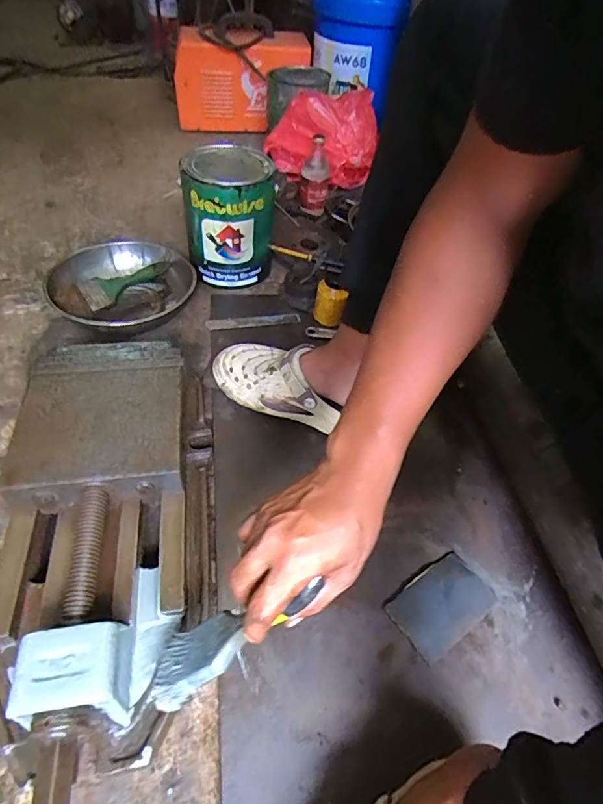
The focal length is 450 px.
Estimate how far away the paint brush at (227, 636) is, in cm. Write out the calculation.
Opposite edges: (156, 710), (322, 577)
Actual size across the line of sight ≈ 16.6 cm
Apparent size = √((322 − 156)² + (710 − 577)²) = 213 px
Distance from the camera = focal length × actual size ÷ apparent size = 450 × 16.6 ÷ 213 = 35.1 cm
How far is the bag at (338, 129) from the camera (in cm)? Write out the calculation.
Opposite edges: (264, 139), (377, 139)
Actual size across the line of sight ≈ 26.3 cm
Apparent size = 377 − 264 = 113 px
Distance from the camera = focal length × actual size ÷ apparent size = 450 × 26.3 ÷ 113 = 104.7 cm
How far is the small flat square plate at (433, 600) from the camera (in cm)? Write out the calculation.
Opposite edges: (406, 637), (475, 572)
Actual size across the line of sight ≈ 10.7 cm
Apparent size = √((475 − 406)² + (637 − 572)²) = 95 px
Distance from the camera = focal length × actual size ÷ apparent size = 450 × 10.7 ÷ 95 = 50.7 cm
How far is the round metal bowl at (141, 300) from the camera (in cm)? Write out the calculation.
Opposite edges: (44, 287), (196, 287)
Actual size across the line of sight ≈ 27.1 cm
Apparent size = 196 − 44 = 152 px
Distance from the camera = focal length × actual size ÷ apparent size = 450 × 27.1 ÷ 152 = 80.2 cm
